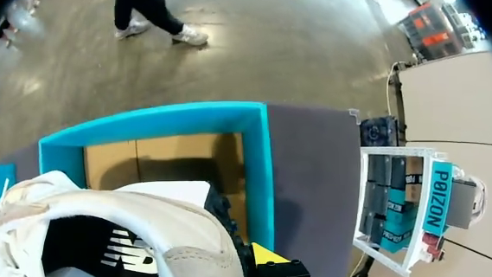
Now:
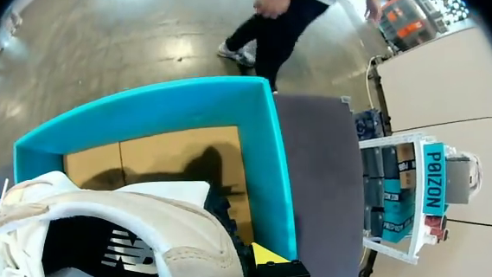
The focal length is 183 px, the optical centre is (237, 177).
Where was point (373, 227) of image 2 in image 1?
[374, 233]
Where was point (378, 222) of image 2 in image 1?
[378, 230]
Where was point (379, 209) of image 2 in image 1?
[381, 216]
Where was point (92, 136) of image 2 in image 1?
[112, 136]
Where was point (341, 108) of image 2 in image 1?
[348, 121]
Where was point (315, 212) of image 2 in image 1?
[306, 217]
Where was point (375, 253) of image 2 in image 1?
[372, 259]
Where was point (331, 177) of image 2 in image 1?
[327, 186]
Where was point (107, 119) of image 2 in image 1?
[126, 127]
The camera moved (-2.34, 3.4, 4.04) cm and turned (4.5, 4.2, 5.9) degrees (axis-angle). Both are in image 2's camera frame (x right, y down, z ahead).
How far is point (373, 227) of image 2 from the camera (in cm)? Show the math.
Match in image 1: (374, 233)
Lens distortion: too large to triangulate
Estimated depth: about 107.4 cm
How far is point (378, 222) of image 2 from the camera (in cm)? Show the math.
Match in image 1: (378, 230)
Lens distortion: too large to triangulate
Estimated depth: about 102.8 cm
